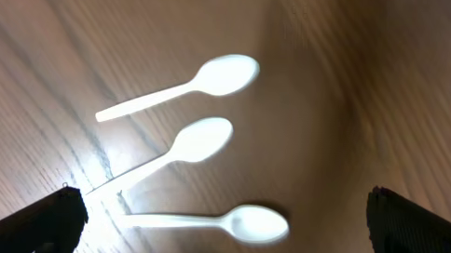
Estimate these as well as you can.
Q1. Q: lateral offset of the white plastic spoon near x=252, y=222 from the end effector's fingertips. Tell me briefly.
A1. About 3.1 centimeters to the right.

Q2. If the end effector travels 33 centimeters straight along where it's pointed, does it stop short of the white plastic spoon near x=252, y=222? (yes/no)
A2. no

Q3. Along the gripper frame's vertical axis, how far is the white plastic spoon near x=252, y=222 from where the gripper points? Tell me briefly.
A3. I'd say 18.0 centimeters down.

